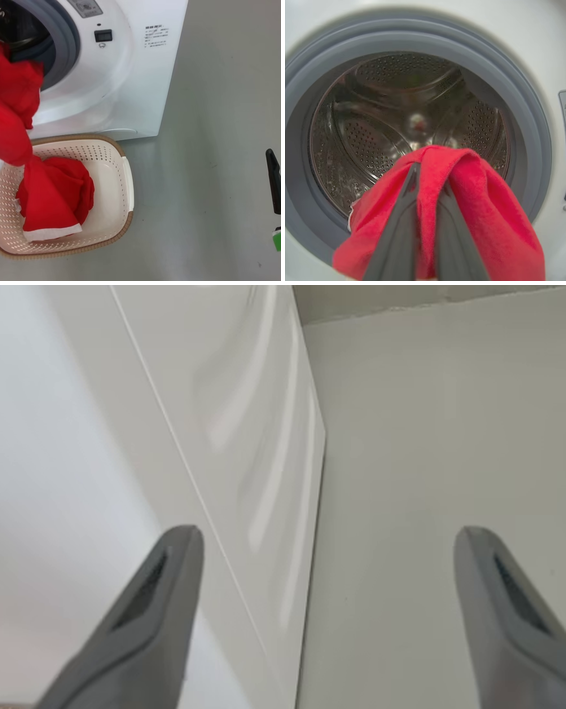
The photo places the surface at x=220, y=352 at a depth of 40.6 centimetres.
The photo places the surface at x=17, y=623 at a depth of 37.6 centimetres.
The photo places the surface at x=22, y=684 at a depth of 42.8 centimetres.
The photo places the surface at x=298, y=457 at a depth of 61.3 centimetres.
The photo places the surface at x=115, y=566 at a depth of 32.7 centimetres.
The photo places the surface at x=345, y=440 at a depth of 76.9 centimetres.
